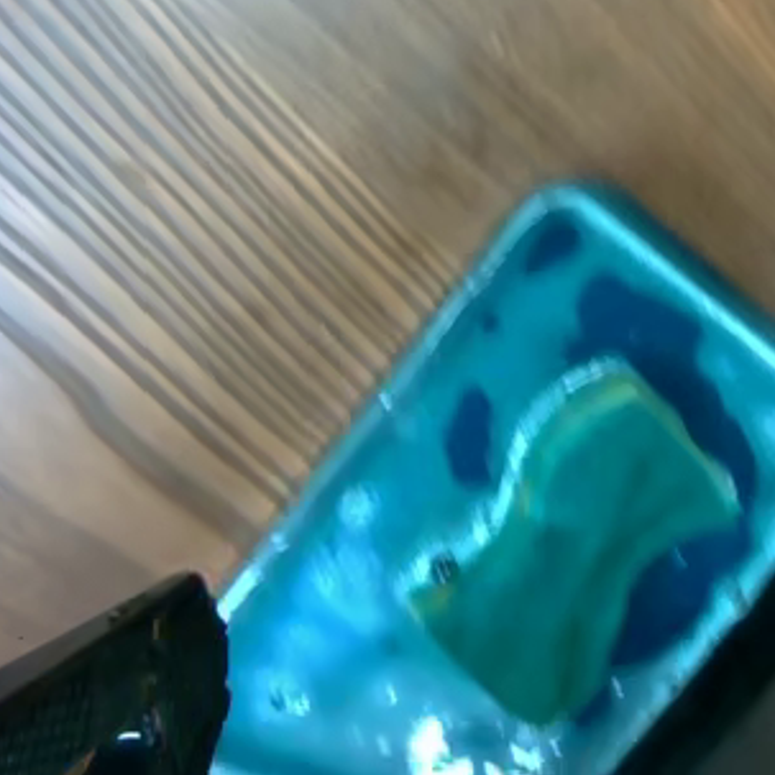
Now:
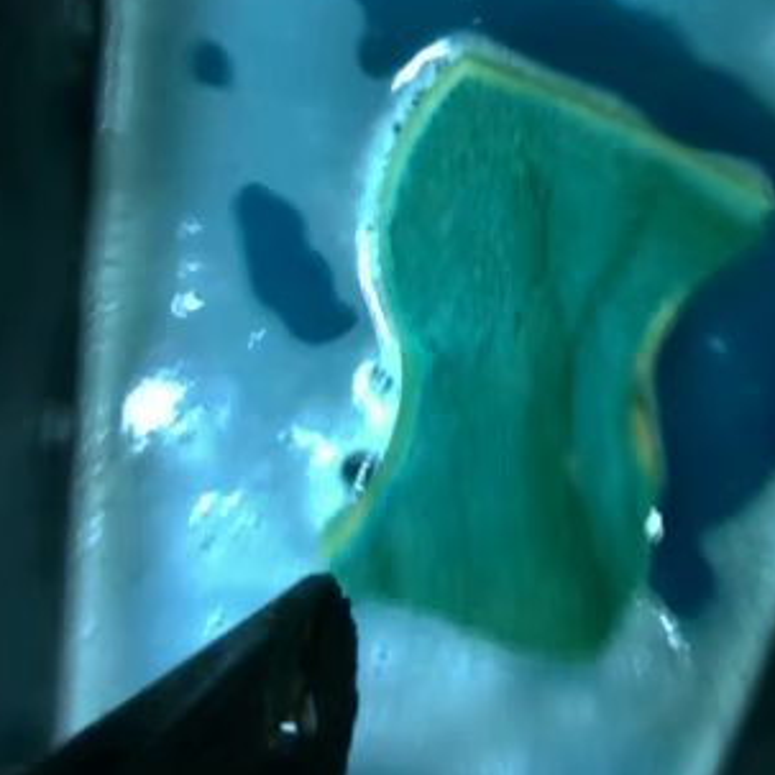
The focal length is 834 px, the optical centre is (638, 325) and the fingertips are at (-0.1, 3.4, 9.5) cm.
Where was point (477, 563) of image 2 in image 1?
[512, 649]
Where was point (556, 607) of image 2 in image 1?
[541, 693]
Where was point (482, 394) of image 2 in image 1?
[567, 555]
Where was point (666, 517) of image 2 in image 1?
[611, 657]
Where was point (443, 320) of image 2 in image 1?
[566, 508]
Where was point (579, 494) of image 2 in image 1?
[579, 627]
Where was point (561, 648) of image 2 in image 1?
[527, 720]
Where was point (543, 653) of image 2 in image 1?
[518, 720]
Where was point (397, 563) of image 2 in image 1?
[465, 634]
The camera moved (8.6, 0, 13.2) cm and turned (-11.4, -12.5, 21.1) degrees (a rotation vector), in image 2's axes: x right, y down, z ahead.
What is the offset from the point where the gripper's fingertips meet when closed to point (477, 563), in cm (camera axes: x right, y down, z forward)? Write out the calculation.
Match in image 1: (512, 649)
Lens distortion: small
Without the rotation = (512, 649) rotated by (11.4, 12.5, -21.1) degrees = (783, 463)
Disparity in x = 783 − 477 = 306 px
Pixels from centre = 783 − 638 = 145 px
Depth = (focal length × move right − pixels from centre × move ahead) ÷ disparity = (834 × 8.6 − 145 × 13.2) ÷ 306 = (7172.4 − 1914) ÷ 306 = 5258.4 ÷ 306 = 17.2 cm
Right of the camera = (x − centre x) × depth ÷ focal length = (477 − 638) × 17.2 ÷ 834 = -3.3 cm
Down from the camera = (y − centre y) × depth ÷ focal length = (563 − 325) × 17.2 ÷ 834 = 4.9 cm
From the fingertips = (right, down, depth) − fingertips = (-3.3, 4.9, 17.2) − (-0.1, 3.4, 9.5) = (-3.2, 1.5, 7.7) cm
Between the fingers? no
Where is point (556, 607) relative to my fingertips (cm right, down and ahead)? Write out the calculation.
Match in image 1: (541, 693)
Lens distortion: small
Without the rotation = (541, 693) rotated by (11.4, 12.5, -21.1) degrees = (824, 492)
Disparity in x = 824 − 556 = 268 px
Pixels from centre = 824 − 638 = 186 px
Depth = (focal length × move right − pixels from centre × move ahead) ÷ disparity = (834 × 8.6 − 186 × 13.2) ÷ 268 = (7172.4 − 2455.2) ÷ 268 = 4717.2 ÷ 268 = 17.6 cm
Right of the camera = (x − centre x) × depth ÷ focal length = (556 − 638) × 17.6 ÷ 834 = -1.7 cm
Down from the camera = (y − centre y) × depth ÷ focal length = (607 − 325) × 17.6 ÷ 834 = 6.0 cm
From the fingertips = (right, down, depth) − fingertips = (-1.7, 6.0, 17.6) − (-0.1, 3.4, 9.5) = (-1.6, 2.6, 8.1) cm
Between the fingers? no
